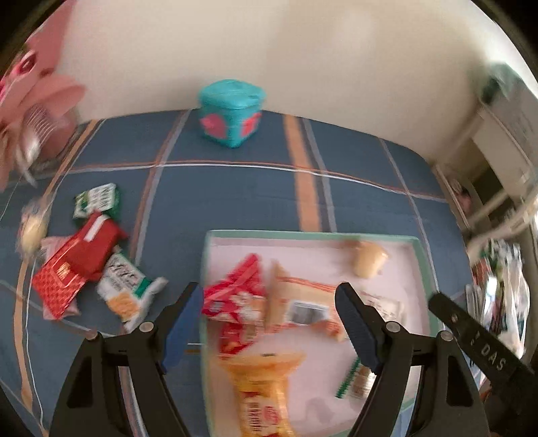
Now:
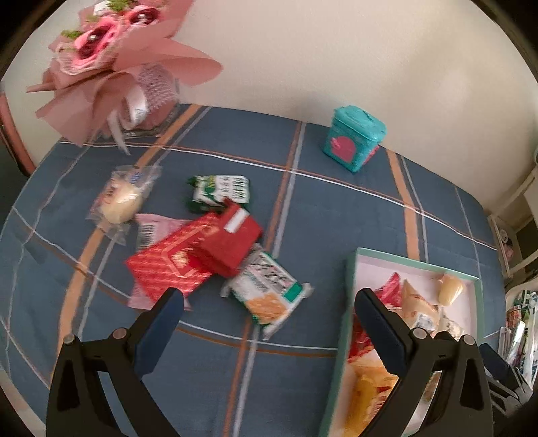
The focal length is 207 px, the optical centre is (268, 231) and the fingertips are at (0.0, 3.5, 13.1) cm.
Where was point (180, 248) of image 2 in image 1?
[62, 262]
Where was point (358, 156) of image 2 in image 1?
[231, 129]
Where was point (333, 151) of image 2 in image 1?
[206, 132]
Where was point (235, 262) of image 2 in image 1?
[94, 267]
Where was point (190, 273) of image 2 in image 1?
[70, 282]
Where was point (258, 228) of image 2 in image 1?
[116, 230]
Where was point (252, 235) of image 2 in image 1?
[109, 239]
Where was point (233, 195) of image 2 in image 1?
[100, 204]
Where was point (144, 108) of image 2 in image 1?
[35, 145]
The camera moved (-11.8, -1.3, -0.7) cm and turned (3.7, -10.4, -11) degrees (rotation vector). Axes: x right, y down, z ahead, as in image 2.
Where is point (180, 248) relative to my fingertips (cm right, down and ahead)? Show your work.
Same point in image 1: (62, 262)
Lens distortion: too large to triangulate
Depth ≈ 18.0 cm
Right of the camera ≈ -8.2 cm
Down from the camera ≈ 1.6 cm
From the fingertips = (right, down, depth) − fingertips = (-8.2, 1.6, 18.0) − (0.0, 3.5, 13.1) = (-8.2, -1.9, 4.9) cm
Between the fingers? no
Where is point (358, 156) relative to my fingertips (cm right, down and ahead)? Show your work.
Same point in image 1: (231, 129)
Lens distortion: too large to triangulate
Depth ≈ 28.4 cm
Right of the camera ≈ 14.0 cm
Down from the camera ≈ -11.6 cm
From the fingertips = (right, down, depth) − fingertips = (14.0, -11.6, 28.4) − (0.0, 3.5, 13.1) = (14.0, -15.1, 15.3) cm
Between the fingers? no
